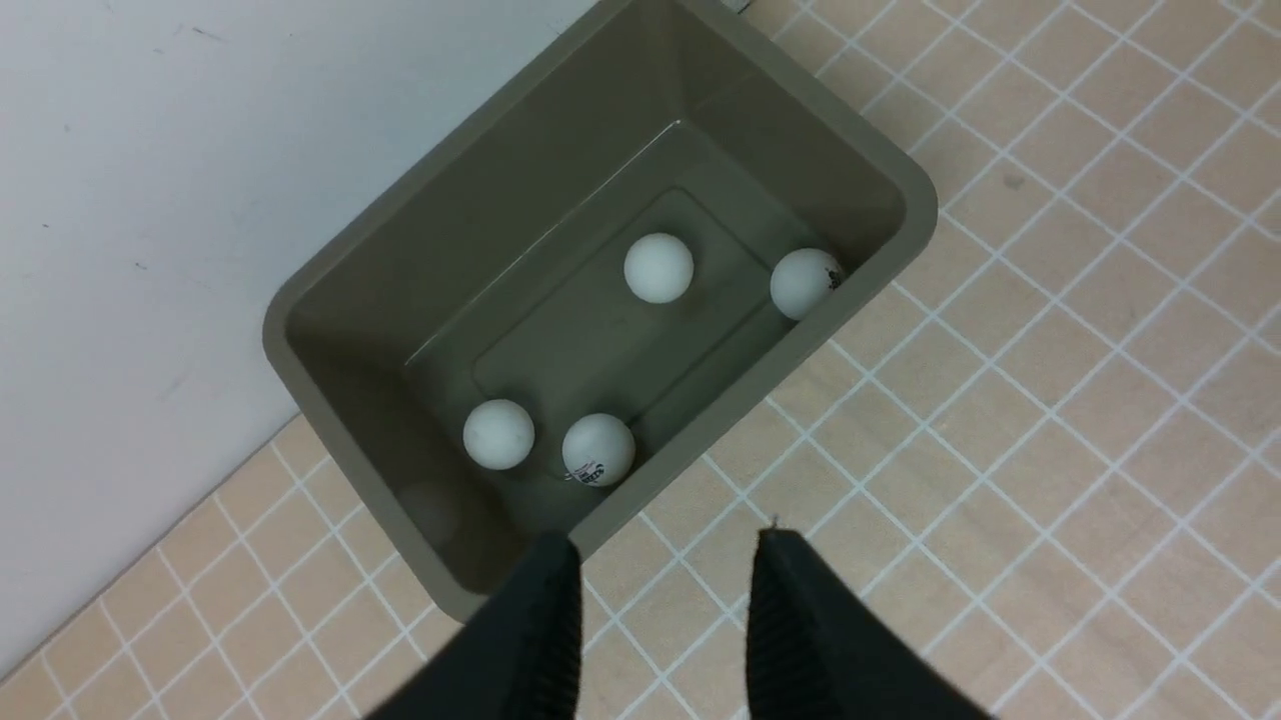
I'd like to know the width of the ball @ (661, 261).
a. 5.6 centimeters
b. 2.8 centimeters
c. 8.0 centimeters
d. 3.9 centimeters

d.

Estimate the distance from the camera to the ball @ (661, 261).
a. 85.6 centimeters
b. 144.2 centimeters
c. 50.9 centimeters
d. 242.7 centimeters

c.

